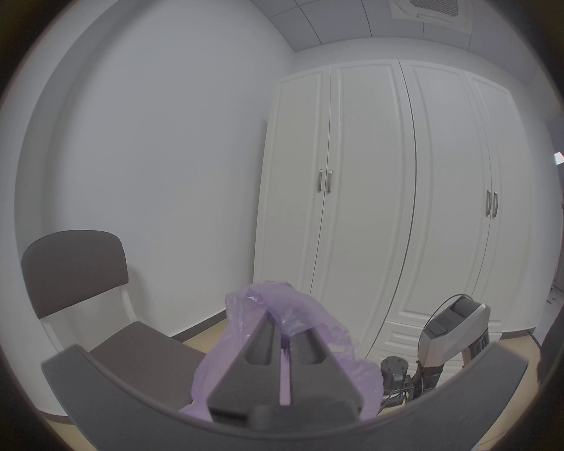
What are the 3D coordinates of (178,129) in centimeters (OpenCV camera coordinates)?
(-53.8, -49.2, 60.8)

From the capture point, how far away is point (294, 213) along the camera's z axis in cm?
79.8

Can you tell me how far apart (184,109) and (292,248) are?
3.144 feet

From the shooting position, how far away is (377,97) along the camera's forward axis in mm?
521

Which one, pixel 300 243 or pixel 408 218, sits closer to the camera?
pixel 408 218

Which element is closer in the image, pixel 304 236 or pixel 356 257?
pixel 356 257

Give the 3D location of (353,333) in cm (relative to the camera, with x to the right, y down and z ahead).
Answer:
(36.7, 56.5, 64.9)

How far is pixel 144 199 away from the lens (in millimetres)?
542

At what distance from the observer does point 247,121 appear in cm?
100.8

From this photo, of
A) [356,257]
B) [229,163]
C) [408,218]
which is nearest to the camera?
[408,218]

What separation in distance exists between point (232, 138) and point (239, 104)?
28.8 cm

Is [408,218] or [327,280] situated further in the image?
[327,280]

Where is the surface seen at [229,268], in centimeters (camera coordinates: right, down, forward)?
(-39.0, 31.1, 105.6)

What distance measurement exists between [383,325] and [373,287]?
8.34 inches

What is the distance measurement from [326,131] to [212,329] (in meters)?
1.459

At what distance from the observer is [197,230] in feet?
2.673

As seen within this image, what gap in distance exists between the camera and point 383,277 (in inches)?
22.81

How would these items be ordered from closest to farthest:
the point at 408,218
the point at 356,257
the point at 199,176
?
the point at 408,218
the point at 356,257
the point at 199,176

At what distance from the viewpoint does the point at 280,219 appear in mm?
843

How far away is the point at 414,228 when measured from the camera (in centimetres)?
50.4

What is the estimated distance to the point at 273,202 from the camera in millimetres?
864

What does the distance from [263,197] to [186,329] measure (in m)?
0.975

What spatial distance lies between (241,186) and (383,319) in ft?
3.848
